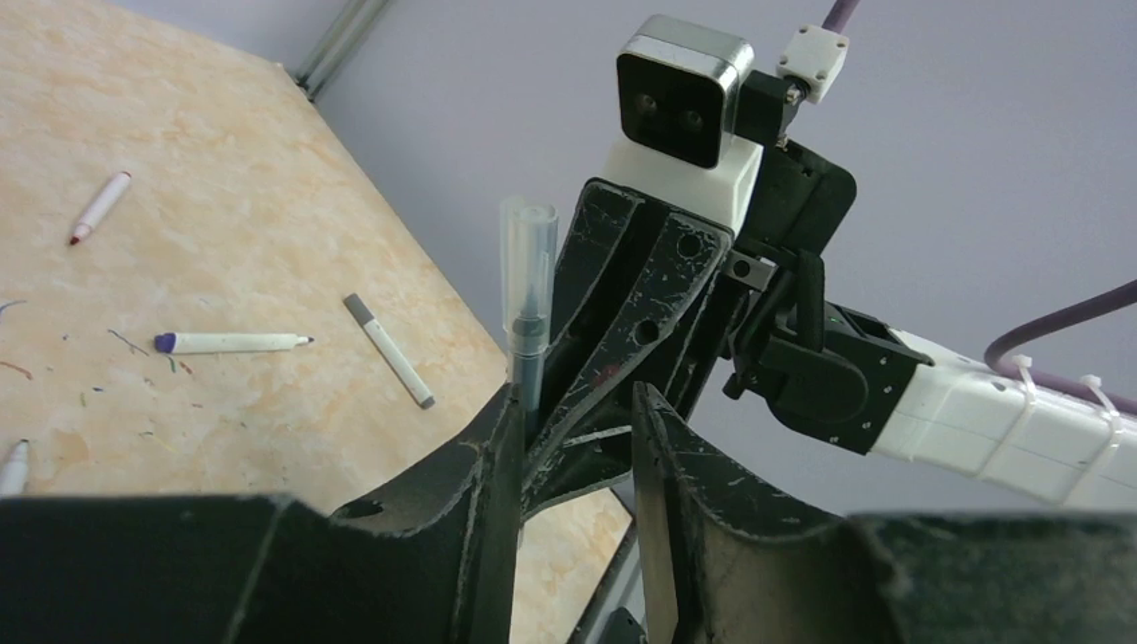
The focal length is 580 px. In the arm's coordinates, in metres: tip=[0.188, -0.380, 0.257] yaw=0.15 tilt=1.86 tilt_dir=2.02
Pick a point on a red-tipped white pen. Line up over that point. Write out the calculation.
Red-tipped white pen: pixel (105, 200)
Going straight down, the gripper lands: below the picture
Offset right in the picture ≈ -0.215 m
Offset up in the picture ≈ 0.251 m
Picture right, in the arm's axes = (cos(yaw), sin(yaw)) = (cos(0.15), sin(0.15)) = (0.989, 0.149)
Picture up, in the arm's axes = (-sin(yaw), cos(yaw)) = (-0.149, 0.989)
Move = offset right × picture right + offset up × picture up = -0.215 × (0.989, 0.149) + 0.251 × (-0.149, 0.989) = (-0.250, 0.216) m
Goal = tip + move = (0.188, -0.380) + (-0.250, 0.216) = (-0.062, -0.164) m
Length of the move = √((-0.250)² + 0.216²) = 0.330 m
Lined up already (within 0.02 m)? 0.330 ≥ 0.02, so no
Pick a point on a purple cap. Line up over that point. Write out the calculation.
Purple cap: pixel (164, 341)
Going straight down, the gripper lands: below the picture
Offset right in the picture ≈ -0.121 m
Offset up in the picture ≈ 0.180 m
Picture right, in the arm's axes = (cos(yaw), sin(yaw)) = (cos(0.15), sin(0.15)) = (0.989, 0.149)
Picture up, in the arm's axes = (-sin(yaw), cos(yaw)) = (-0.149, 0.989)
Move = offset right × picture right + offset up × picture up = -0.121 × (0.989, 0.149) + 0.180 × (-0.149, 0.989) = (-0.146, 0.160) m
Goal = tip + move = (0.188, -0.380) + (-0.146, 0.160) = (0.042, -0.220) m
Length of the move = √((-0.146)² + 0.160²) = 0.217 m
Lined up already (within 0.02 m)? 0.217 ≥ 0.02, so no
